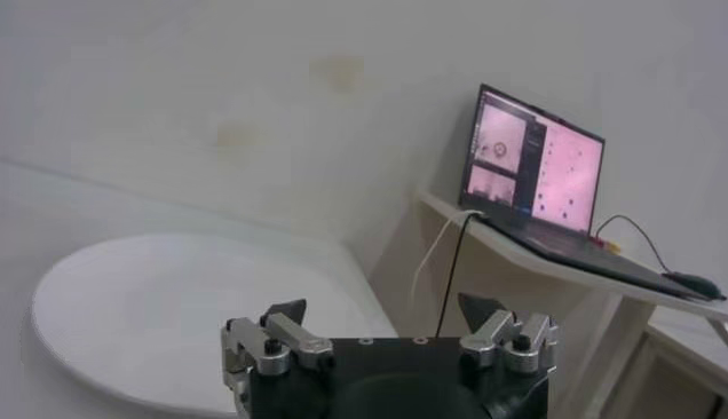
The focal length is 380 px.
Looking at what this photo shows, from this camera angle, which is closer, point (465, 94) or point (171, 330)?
point (171, 330)

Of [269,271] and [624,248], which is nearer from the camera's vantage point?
[269,271]

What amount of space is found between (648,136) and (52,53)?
125.0 centimetres

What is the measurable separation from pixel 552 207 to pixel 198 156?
0.717 m

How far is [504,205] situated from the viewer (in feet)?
2.483

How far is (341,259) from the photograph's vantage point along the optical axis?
0.703m

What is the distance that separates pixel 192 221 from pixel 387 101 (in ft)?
1.385

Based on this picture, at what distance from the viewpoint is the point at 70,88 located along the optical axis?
610 mm

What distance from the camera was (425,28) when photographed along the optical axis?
2.372 ft

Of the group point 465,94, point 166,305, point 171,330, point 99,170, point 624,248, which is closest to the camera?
point 171,330

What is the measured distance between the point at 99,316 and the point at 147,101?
17.43 inches

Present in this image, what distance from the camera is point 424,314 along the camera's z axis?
90.6 centimetres

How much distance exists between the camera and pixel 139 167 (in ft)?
2.179

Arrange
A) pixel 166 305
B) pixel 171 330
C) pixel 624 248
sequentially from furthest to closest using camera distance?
pixel 624 248 → pixel 166 305 → pixel 171 330

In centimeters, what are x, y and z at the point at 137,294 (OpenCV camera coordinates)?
(-23.1, 8.7, 38.3)

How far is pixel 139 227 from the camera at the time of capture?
54.5cm

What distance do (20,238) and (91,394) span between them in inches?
10.52

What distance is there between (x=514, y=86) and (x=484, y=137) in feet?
0.510

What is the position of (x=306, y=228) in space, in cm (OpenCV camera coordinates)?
(-11.8, 3.9, 77.3)

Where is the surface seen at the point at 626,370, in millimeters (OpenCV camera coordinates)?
(755, 462, 1058)

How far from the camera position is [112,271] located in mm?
391

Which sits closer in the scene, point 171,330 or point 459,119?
point 171,330

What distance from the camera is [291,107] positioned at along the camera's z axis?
2.309ft
